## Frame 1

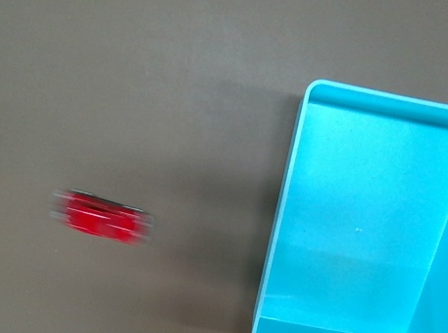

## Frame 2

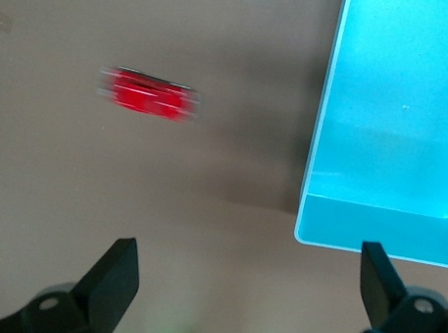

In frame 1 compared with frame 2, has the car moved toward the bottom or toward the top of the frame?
toward the bottom
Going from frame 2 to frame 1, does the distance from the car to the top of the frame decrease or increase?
increase
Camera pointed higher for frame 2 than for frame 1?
no
